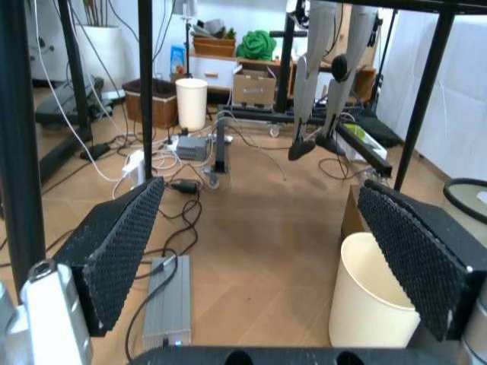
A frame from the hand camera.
**Question:** width check, the grey power brick at [169, 303] vs 23 cm: is it wider
(Y/N)
**Answer:** N.

**Question:** How far away from the viewer does the grey power brick at [169, 303] sit?
**Answer:** Approx. 77.9 cm.

